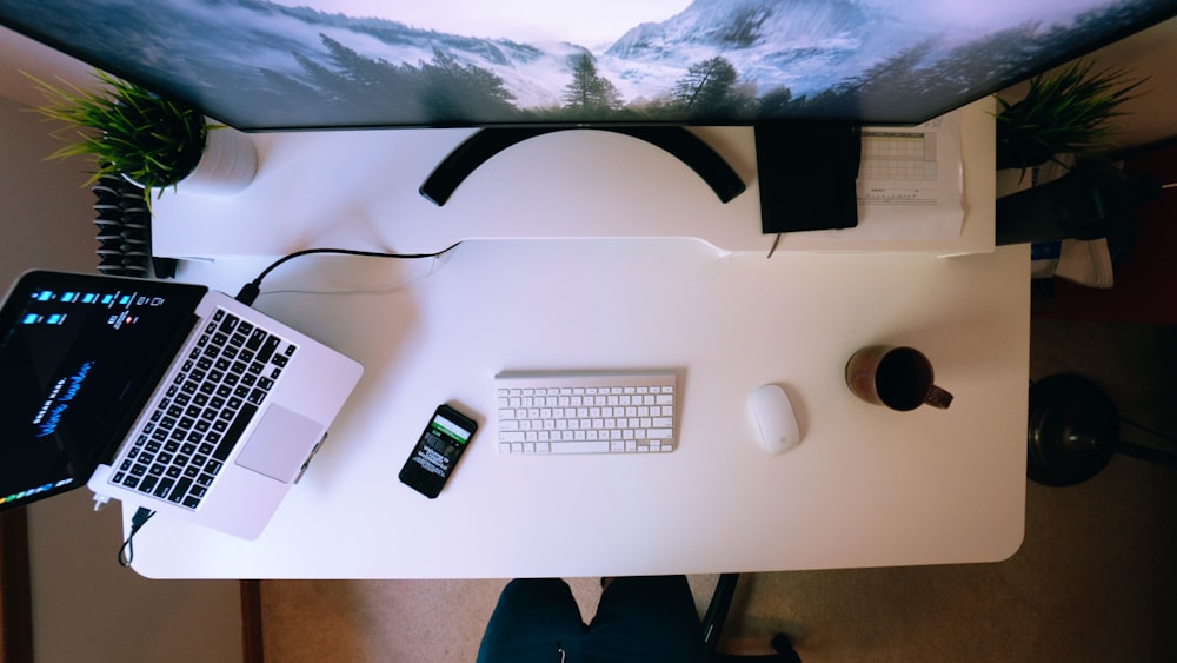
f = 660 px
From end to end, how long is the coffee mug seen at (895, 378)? 0.155m
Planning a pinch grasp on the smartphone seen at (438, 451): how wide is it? 0.068m
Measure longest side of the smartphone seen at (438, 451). 0.134m
